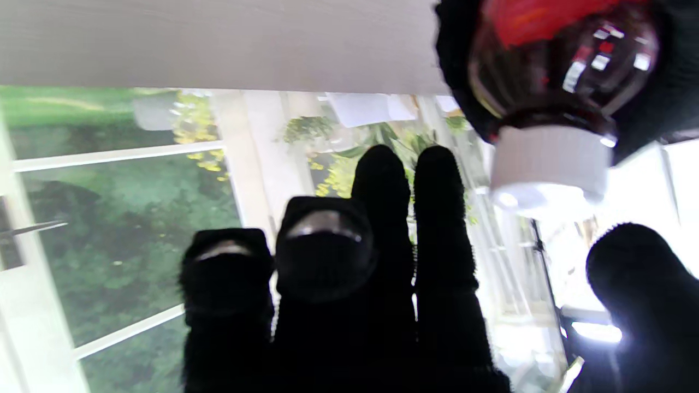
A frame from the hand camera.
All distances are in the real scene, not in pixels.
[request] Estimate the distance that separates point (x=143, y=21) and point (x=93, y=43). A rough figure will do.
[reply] roughly 59 mm
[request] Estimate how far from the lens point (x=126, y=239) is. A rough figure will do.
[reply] roughly 358 mm
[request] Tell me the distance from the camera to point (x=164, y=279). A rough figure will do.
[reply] roughly 380 mm
